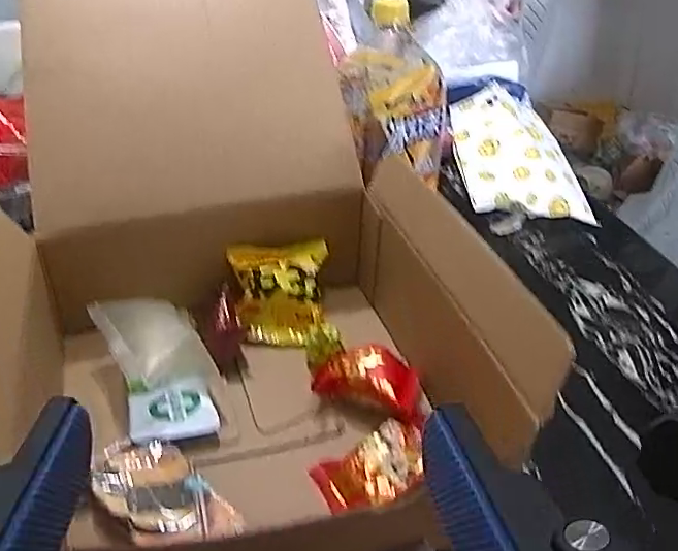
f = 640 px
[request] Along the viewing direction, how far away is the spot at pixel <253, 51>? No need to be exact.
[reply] Depth: 44 cm.
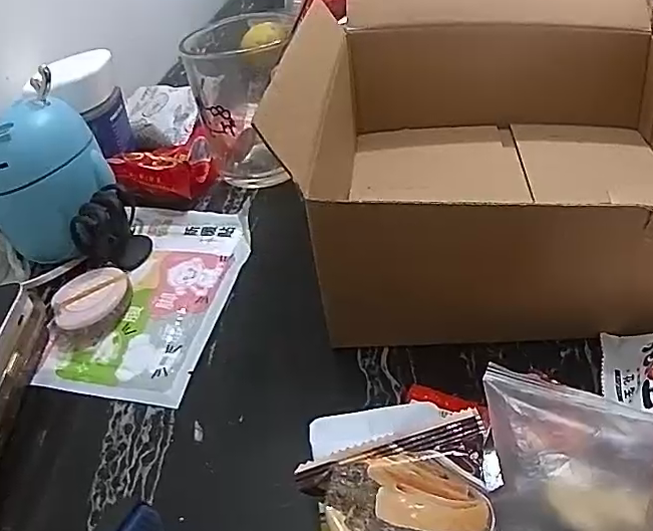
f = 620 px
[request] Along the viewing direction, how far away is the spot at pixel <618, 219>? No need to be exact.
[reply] Depth: 23 cm.
